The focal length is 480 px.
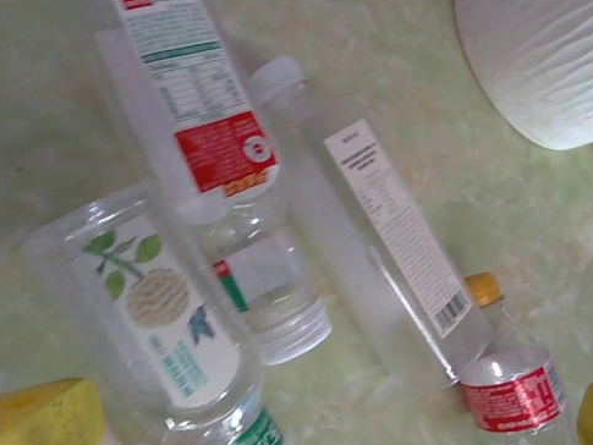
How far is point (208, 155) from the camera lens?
214mm

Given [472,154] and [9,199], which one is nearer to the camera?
[9,199]

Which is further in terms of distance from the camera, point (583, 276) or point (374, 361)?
point (583, 276)

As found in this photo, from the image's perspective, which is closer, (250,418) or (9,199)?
(250,418)

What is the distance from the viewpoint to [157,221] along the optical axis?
19.7cm

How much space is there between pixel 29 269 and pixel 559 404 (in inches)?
11.94

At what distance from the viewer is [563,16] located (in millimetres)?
335

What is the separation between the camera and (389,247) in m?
0.253

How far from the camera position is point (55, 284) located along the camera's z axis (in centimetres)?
18.4

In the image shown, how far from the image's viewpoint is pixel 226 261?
9.01 inches

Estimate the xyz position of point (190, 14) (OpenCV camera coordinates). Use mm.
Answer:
(-48, -95, 223)

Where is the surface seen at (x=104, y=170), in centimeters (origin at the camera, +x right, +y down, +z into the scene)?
(-9.6, -2.6, 25.0)

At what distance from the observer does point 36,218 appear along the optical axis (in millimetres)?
231

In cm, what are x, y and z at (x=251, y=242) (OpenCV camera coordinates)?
(-2.1, 1.0, 23.0)

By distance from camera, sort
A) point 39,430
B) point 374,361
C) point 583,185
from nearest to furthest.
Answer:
1. point 39,430
2. point 374,361
3. point 583,185

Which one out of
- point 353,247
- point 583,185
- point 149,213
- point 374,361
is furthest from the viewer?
point 583,185

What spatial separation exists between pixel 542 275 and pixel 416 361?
0.202m

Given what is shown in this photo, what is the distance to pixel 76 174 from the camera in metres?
0.244

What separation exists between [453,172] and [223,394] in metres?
0.260

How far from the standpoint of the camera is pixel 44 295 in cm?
22.5

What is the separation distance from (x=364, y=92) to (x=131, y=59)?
18.5 centimetres

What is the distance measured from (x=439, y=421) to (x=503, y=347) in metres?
0.067

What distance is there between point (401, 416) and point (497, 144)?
0.246 metres
